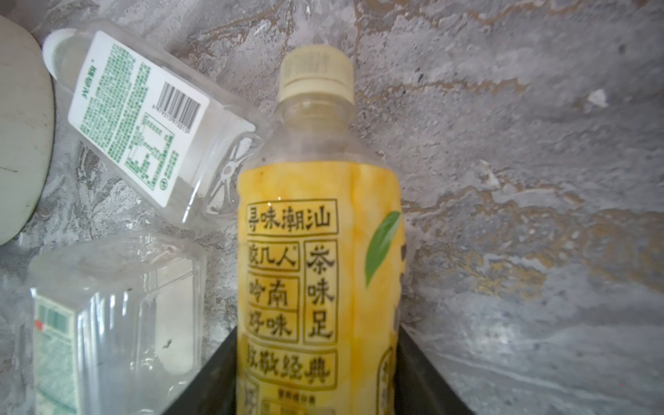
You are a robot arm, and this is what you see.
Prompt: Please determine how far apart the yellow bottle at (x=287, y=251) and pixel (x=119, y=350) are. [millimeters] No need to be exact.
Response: ~91 mm

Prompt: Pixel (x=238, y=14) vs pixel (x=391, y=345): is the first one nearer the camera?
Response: no

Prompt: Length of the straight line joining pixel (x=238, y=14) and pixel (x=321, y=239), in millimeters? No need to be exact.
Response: ~158 mm

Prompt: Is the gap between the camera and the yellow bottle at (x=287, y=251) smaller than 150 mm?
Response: yes

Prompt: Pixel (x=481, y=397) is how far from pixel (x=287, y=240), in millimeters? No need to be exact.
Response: ~111 mm

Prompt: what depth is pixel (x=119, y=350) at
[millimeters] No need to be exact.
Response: ~95 mm

